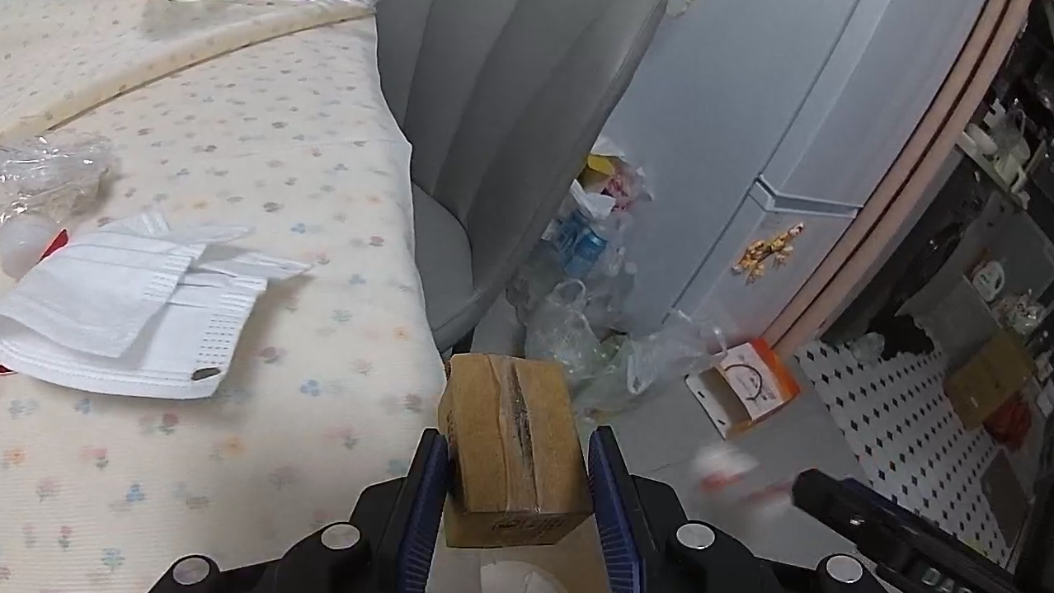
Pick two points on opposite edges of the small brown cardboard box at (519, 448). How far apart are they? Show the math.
Physical size ≈ 3.2 cm
Edge pixels: (450, 453), (580, 445)
Size in pixels = √((580 − 450)² + (453 − 445)²) = 130 px
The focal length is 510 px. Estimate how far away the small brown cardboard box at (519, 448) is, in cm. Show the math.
Distance = focal length × physical size / size in pixels = 510 × 3.2 / 130 = 12.6 cm
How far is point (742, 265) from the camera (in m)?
0.978
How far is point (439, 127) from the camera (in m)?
0.729
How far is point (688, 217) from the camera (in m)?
1.052
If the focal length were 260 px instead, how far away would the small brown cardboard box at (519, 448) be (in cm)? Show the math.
Distance = focal length × physical size / size in pixels = 260 × 3.2 / 130 = 6.4 cm
